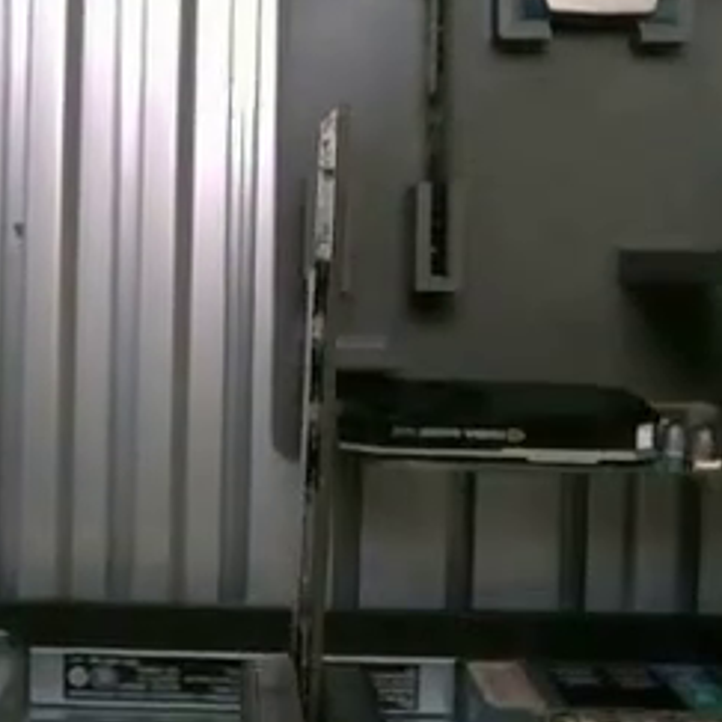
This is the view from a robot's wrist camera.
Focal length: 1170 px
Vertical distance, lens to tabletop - 40.9 centimetres
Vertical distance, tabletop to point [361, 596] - 0.0 centimetres
